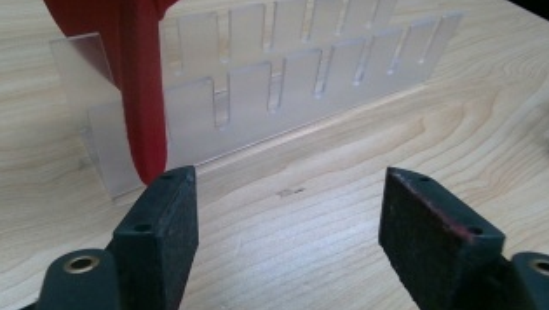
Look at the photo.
Prompt: From where this photo was taken, how far away is the rack at column 304, row 79, in cm? A rough figure will do. Digits only.
Response: 29

Prompt: Which is the more distant of the spot at pixel column 513, row 307 and the spot at pixel column 236, row 103?
Response: spot at pixel column 236, row 103

Prompt: Of the spot at pixel column 274, row 129 and the spot at pixel column 86, row 263, which lies nearer to the camera?
Response: spot at pixel column 86, row 263

Prompt: am i right that the spot at pixel column 264, row 82 is further from camera than the spot at pixel column 46, row 302
Answer yes or no.
Response: Yes.

Prompt: Give the depth of the spot at pixel column 164, row 302 relative to the camera. [cm] A rough figure will do. Digits only.
Response: 8

